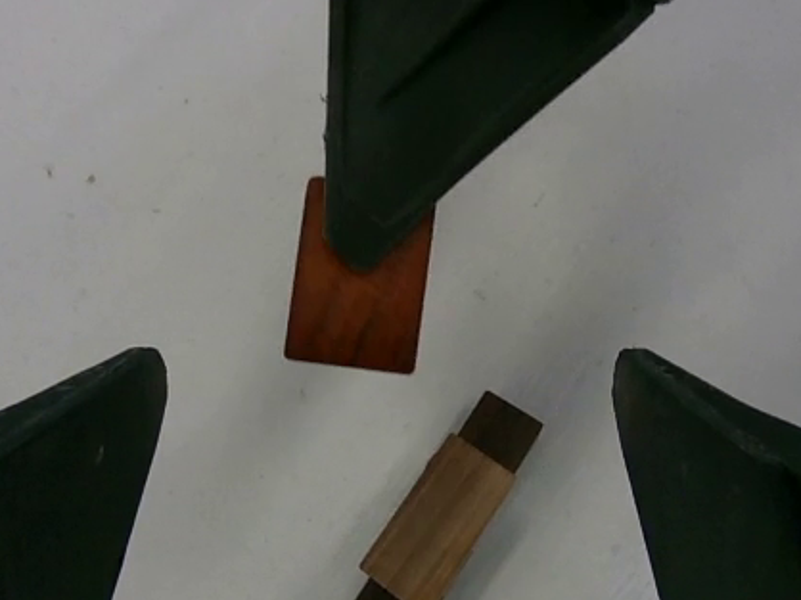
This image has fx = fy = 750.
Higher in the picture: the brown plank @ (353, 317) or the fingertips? The brown plank @ (353, 317).
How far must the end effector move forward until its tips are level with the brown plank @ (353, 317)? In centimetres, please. 4 cm forward.
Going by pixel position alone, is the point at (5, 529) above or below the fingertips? Below.
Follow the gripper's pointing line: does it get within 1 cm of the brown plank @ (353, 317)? Nope.
